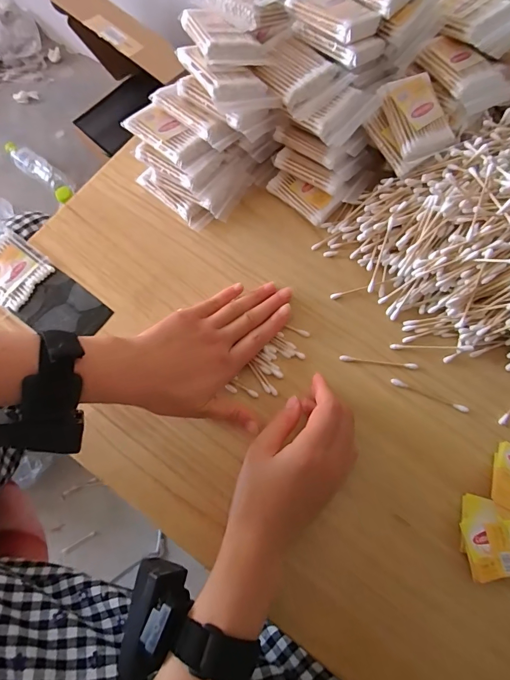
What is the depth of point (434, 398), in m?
0.353
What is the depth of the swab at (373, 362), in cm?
36.4
